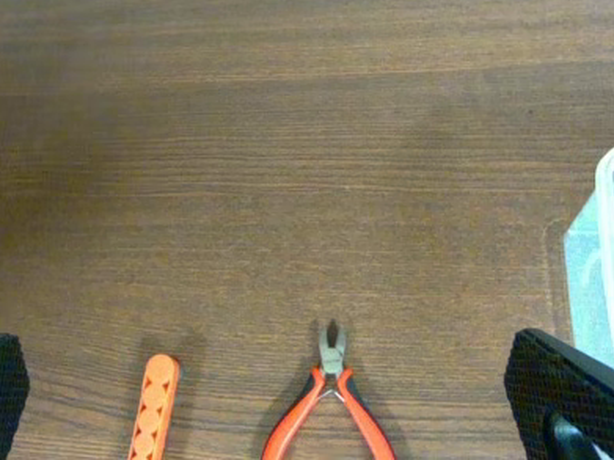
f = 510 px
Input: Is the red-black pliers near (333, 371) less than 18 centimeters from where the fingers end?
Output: nope
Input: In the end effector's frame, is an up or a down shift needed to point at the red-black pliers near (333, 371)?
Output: down
